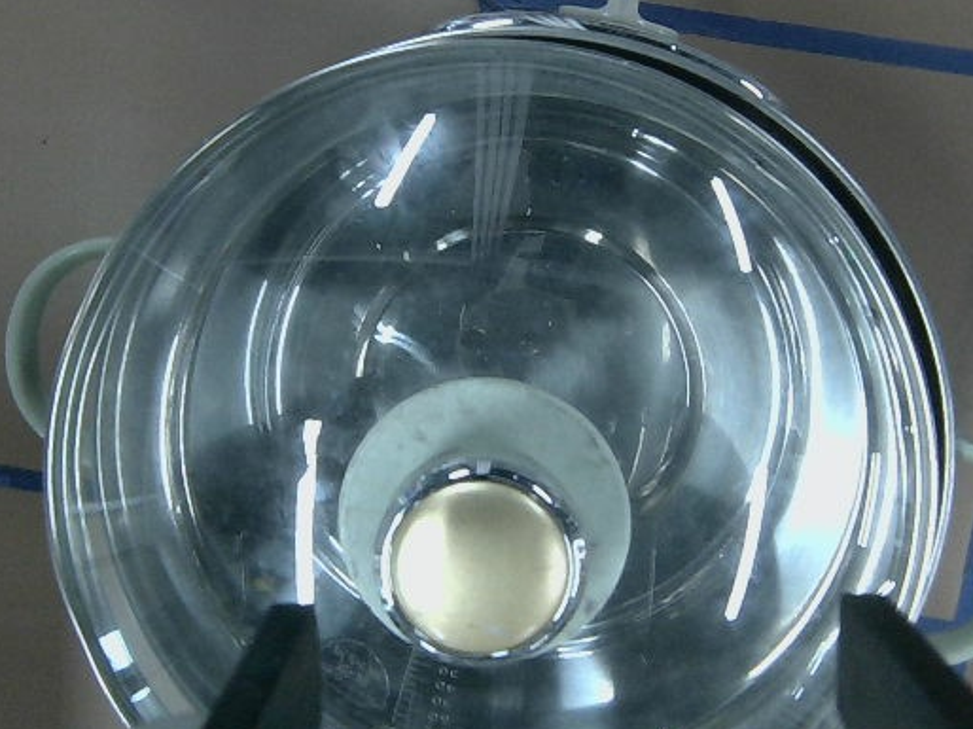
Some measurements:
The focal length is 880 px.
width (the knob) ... 39 mm
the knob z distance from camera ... 183 mm
